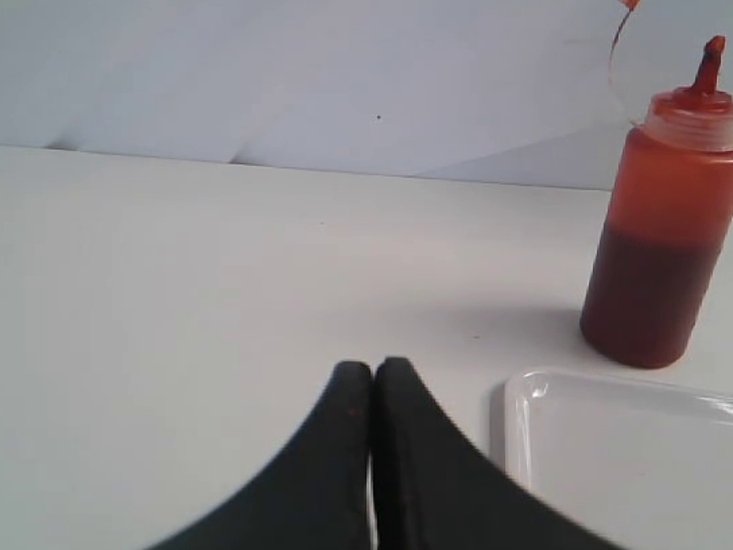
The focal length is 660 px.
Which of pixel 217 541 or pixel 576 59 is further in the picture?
pixel 576 59

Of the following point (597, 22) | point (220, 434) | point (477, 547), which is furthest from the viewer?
point (597, 22)

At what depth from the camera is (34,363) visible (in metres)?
0.422

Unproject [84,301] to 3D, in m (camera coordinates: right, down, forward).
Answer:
(-0.203, 0.019, 0.480)

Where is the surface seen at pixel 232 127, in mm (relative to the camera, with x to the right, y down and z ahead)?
(-138, -152, 681)

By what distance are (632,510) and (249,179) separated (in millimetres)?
468

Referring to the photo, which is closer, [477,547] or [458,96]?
[477,547]

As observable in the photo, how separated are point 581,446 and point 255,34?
1.522 feet

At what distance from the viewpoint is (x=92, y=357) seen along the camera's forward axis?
42.9cm

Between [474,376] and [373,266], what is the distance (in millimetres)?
148

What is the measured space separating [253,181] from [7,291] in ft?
0.846

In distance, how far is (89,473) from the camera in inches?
13.81

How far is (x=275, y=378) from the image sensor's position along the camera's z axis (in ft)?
1.376

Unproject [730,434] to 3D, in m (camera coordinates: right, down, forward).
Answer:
(0.212, 0.093, 0.392)

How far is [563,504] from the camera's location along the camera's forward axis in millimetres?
344

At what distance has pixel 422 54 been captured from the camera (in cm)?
62.3

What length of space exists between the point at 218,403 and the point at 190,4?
396mm

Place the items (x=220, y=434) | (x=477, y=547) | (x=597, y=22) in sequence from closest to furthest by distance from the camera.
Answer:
(x=477, y=547) → (x=220, y=434) → (x=597, y=22)

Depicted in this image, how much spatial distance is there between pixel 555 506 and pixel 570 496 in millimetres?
12

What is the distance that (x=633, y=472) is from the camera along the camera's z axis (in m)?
0.364

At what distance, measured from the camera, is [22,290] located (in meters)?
0.488

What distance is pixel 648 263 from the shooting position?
40.7 centimetres

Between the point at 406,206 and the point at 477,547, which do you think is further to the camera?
the point at 406,206
